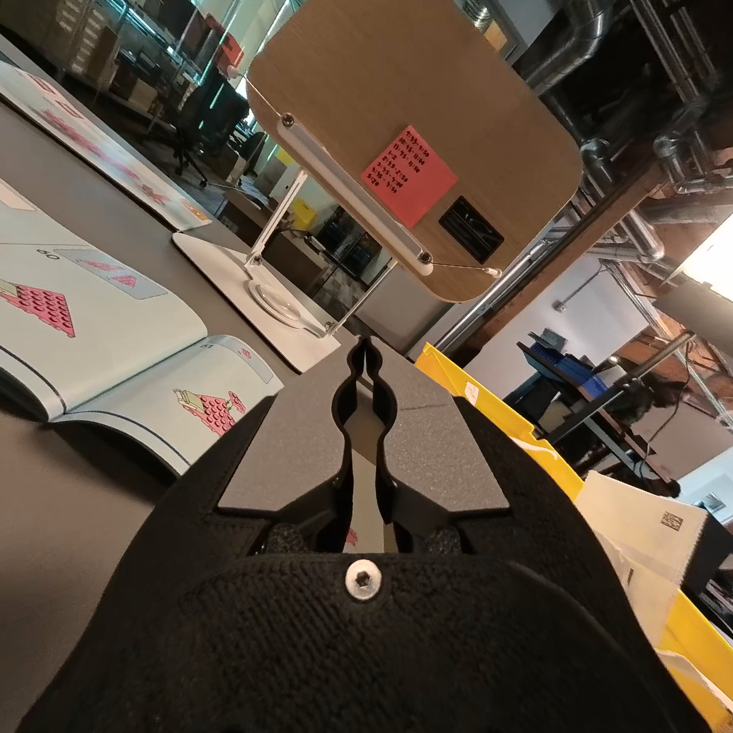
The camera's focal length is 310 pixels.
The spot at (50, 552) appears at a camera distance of 0.100m.
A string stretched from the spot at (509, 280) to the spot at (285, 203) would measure 4.705m.
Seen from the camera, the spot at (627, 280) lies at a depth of 4.149m.
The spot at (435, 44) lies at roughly 0.325m from the camera.
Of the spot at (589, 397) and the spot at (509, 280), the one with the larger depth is the spot at (509, 280).
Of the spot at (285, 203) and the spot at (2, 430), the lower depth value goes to the spot at (2, 430).
